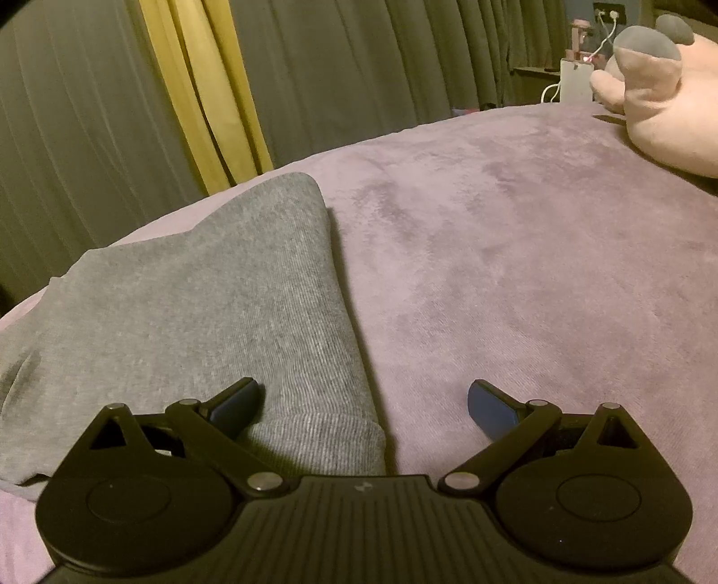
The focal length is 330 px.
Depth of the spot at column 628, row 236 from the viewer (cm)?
18.3 cm.
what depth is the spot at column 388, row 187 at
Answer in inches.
11.6 in.
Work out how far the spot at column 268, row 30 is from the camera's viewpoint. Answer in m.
0.792 m.
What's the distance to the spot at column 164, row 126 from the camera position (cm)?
87.6 cm.
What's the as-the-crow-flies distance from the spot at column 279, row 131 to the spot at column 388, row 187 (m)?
0.982 m.
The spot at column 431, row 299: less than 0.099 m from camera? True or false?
False.
